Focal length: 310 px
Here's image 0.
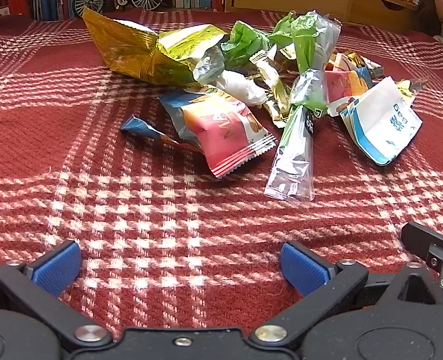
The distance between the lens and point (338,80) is 0.245 metres.
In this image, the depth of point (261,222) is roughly 0.172 metres.
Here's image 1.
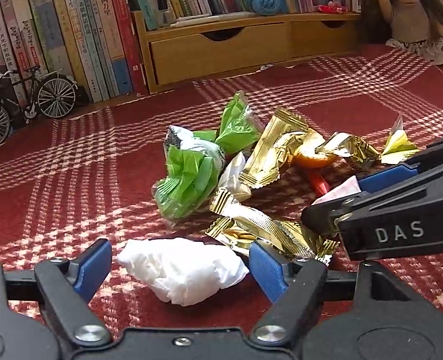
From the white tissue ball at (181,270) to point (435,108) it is 0.392 metres.
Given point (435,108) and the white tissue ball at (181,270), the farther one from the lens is point (435,108).
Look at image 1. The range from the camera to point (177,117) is 0.354 metres.
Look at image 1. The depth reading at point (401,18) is 0.463 metres.
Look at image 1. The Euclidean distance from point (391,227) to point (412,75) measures 0.454 metres.
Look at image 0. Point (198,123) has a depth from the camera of 0.182 metres.
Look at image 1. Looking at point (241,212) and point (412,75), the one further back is point (412,75).
